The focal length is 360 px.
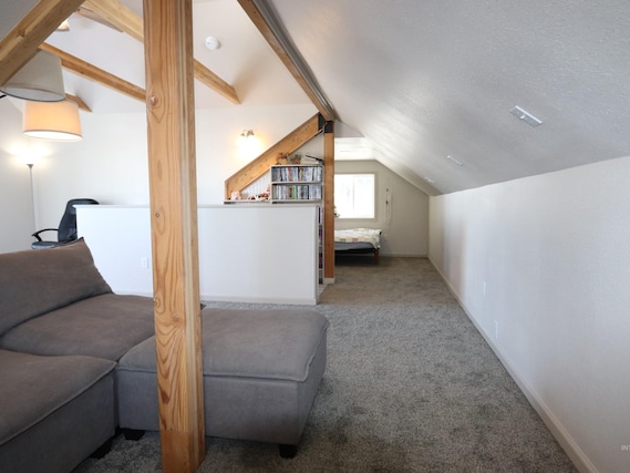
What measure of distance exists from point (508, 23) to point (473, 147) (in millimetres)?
1368

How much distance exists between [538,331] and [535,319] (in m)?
0.07

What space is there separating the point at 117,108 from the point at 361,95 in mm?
4913

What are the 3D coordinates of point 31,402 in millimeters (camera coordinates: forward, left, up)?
(1231, 949, -557)

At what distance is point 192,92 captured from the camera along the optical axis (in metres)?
1.48

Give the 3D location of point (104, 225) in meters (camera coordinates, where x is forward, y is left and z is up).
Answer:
(4.33, 2.49, 0.13)

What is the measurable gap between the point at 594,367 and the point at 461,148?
1.61m

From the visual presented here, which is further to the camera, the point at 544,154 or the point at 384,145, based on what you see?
the point at 384,145

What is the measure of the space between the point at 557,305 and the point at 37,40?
10.1 feet

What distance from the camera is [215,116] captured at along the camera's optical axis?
568cm

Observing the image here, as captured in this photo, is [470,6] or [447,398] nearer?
[470,6]

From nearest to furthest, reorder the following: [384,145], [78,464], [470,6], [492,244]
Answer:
[470,6] → [78,464] → [492,244] → [384,145]

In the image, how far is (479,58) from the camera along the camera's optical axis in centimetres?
130

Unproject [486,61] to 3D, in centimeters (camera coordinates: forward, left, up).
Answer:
(129, -62, 63)

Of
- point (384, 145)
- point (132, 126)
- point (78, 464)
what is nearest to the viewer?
point (78, 464)

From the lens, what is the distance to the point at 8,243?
610 centimetres

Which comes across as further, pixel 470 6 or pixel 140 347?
pixel 140 347

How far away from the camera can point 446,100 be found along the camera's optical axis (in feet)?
6.18

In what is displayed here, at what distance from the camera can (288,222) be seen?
3.94 metres

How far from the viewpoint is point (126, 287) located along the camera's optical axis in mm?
4395

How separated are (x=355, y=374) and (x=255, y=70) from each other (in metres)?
4.35

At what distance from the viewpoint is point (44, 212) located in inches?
260

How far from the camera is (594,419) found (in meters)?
1.37
